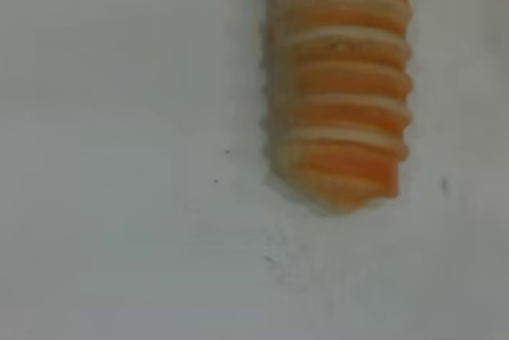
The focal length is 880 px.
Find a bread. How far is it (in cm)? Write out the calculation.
Location: (341, 10)
Endpoints: (271, 50), (409, 48)
Span in the image = √((409 − 271)² + (50 − 48)²) = 138 px
Real span ≈ 6.2 cm
Depth = focal length × real span / span in the image = 880 × 6.2 / 138 = 39.5 cm
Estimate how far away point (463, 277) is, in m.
0.407
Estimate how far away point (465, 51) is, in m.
0.435
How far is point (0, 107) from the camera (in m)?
0.384
